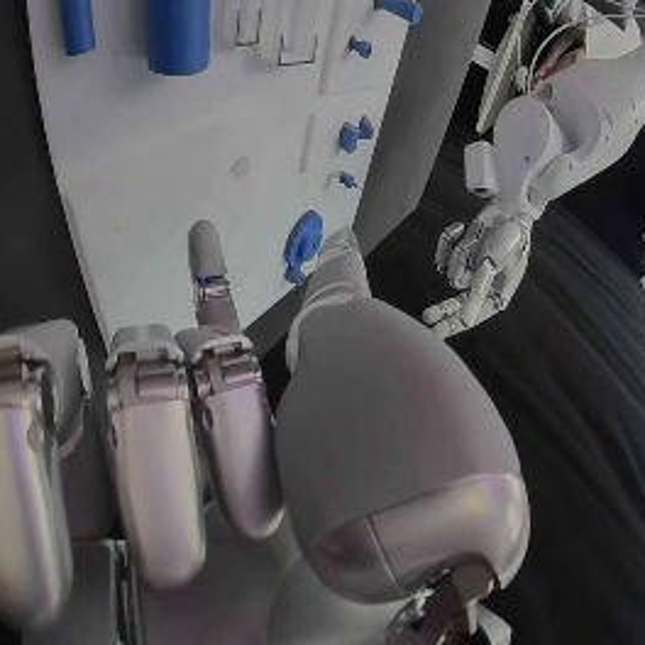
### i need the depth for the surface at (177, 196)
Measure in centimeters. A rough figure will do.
Approximately 20 centimeters.

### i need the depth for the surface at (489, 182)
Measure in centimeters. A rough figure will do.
Approximately 36 centimeters.

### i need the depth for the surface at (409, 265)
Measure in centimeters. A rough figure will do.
Approximately 121 centimeters.

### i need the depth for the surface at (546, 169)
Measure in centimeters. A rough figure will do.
Approximately 32 centimeters.

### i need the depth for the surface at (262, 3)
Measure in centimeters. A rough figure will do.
Approximately 16 centimeters.

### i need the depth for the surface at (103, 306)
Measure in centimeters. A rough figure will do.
Approximately 19 centimeters.

